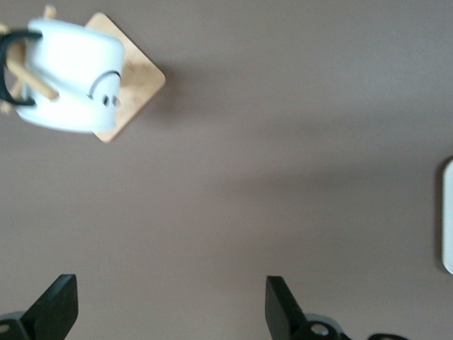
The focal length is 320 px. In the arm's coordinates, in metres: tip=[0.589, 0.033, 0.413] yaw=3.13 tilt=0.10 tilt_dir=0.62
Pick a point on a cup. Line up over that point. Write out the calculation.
Cup: pixel (78, 59)
Spot straight below the gripper: (205, 172)
Error right in the picture ≈ -0.094 m
Error up in the picture ≈ 0.143 m
Picture right, in the arm's axes = (cos(yaw), sin(yaw)) = (cos(3.13), sin(3.13)) = (-1.000, 0.012)
Picture up, in the arm's axes = (-sin(yaw), cos(yaw)) = (-0.012, -1.000)
Move = error right × picture right + error up × picture up = -0.094 × (-1.000, 0.012) + 0.143 × (-0.012, -1.000) = (0.092, -0.144) m
New position = tip + move = (0.589, 0.033) + (0.092, -0.144) = (0.681, -0.111) m
Length of the move = √(0.092² + (-0.144)²) = 0.171 m
Already lined up (within 0.02 m)? 0.171 ≥ 0.02, so no
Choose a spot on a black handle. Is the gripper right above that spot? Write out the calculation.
Black handle: pixel (0, 48)
Spot straight below the gripper: (205, 172)
Error right in the picture ≈ -0.142 m
Error up in the picture ≈ 0.146 m
Picture right, in the arm's axes = (cos(yaw), sin(yaw)) = (cos(3.13), sin(3.13)) = (-1.000, 0.012)
Picture up, in the arm's axes = (-sin(yaw), cos(yaw)) = (-0.012, -1.000)
Move = error right × picture right + error up × picture up = -0.142 × (-1.000, 0.012) + 0.146 × (-0.012, -1.000) = (0.140, -0.148) m
New position = tip + move = (0.589, 0.033) + (0.140, -0.148) = (0.729, -0.115) m
Length of the move = √(0.140² + (-0.148)²) = 0.204 m
Lined up (within 0.02 m)? 0.204 ≥ 0.02, so no
